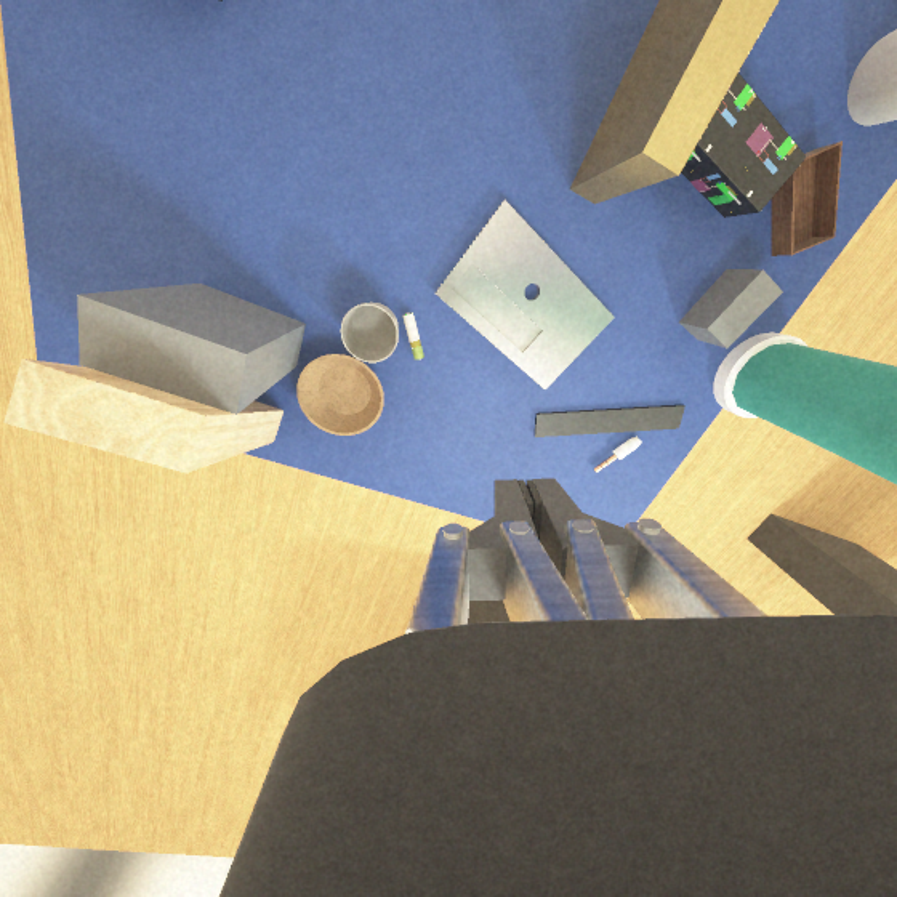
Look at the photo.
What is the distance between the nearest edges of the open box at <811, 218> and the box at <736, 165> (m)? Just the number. 0.007
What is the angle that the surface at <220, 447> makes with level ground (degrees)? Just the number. 90
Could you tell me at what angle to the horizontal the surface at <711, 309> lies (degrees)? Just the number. 89
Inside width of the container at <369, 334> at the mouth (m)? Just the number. 0.048
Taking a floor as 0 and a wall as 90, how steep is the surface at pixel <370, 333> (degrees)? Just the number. 0
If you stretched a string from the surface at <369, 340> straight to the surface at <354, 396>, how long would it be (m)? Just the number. 0.062
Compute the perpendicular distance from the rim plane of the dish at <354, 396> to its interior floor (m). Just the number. 0.020
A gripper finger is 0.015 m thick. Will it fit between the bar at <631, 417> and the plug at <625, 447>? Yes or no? No.
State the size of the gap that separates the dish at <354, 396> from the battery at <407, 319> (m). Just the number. 0.042
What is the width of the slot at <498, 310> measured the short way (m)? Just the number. 0.028
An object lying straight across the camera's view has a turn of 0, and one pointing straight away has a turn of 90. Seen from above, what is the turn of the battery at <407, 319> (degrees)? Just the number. 77
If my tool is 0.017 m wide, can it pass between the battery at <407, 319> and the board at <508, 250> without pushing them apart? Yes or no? Yes.
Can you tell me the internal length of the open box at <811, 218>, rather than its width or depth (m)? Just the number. 0.070
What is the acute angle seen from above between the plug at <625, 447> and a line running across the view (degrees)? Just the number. 42
